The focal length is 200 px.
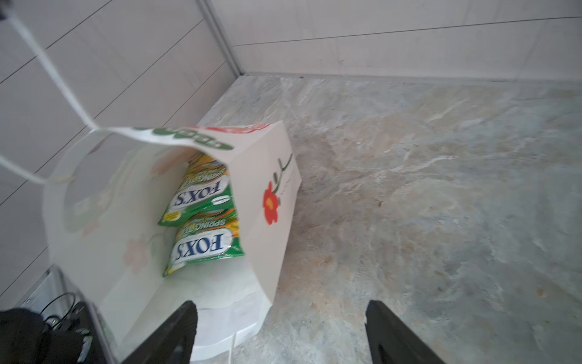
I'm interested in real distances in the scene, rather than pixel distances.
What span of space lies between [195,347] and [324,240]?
0.686ft

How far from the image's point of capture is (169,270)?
11.84 inches

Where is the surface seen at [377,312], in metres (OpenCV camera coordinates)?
(0.039, 0.044, 0.082)

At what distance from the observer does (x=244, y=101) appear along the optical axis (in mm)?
624

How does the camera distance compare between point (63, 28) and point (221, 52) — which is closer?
point (63, 28)

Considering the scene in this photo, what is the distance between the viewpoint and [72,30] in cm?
45.6

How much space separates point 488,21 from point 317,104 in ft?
0.973

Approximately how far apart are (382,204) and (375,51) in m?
0.342

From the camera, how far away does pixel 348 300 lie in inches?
10.66

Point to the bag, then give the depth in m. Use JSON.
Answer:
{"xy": [276, 176], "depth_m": 0.243}

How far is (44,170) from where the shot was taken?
492 mm

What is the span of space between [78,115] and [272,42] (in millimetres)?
535

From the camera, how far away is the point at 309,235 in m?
0.336

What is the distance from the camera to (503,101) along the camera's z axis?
32.8 centimetres

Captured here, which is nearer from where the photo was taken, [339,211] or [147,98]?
[339,211]

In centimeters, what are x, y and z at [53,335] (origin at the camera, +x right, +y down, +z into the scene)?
(-38.9, 22.3, 34.7)

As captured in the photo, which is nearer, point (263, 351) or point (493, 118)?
point (263, 351)

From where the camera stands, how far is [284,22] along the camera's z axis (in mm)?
522
